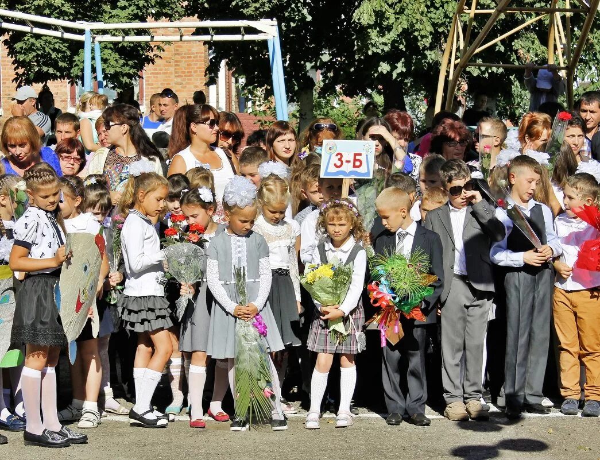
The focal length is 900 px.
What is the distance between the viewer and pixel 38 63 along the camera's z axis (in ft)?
52.7

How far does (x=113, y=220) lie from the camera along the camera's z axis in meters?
6.62

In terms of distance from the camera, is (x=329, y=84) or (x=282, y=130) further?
(x=329, y=84)

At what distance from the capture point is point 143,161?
7.53 m

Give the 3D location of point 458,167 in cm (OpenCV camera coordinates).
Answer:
(115, -45, 654)

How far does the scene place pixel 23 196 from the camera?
632 cm

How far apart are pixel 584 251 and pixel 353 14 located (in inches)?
358

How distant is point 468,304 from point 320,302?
111 cm

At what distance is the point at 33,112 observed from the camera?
973 cm

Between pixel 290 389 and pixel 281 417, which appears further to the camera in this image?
pixel 290 389

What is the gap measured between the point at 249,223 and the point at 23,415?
2.10 meters

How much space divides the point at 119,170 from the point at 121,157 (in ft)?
0.52

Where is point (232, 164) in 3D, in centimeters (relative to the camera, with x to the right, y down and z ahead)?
(-60, -58, 797)

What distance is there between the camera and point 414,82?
15633 mm

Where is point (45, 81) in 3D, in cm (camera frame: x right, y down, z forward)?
(-461, -269, 1633)

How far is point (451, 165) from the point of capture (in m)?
6.57

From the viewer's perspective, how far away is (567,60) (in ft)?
32.8

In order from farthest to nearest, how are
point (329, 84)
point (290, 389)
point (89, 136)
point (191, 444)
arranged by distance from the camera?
point (329, 84) → point (89, 136) → point (290, 389) → point (191, 444)

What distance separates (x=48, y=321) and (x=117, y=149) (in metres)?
2.33

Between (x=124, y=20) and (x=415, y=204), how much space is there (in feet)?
34.9

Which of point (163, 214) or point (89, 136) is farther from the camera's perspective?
point (89, 136)

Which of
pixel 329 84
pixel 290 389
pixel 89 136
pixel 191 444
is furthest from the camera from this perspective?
pixel 329 84

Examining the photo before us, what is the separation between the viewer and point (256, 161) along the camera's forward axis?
742cm
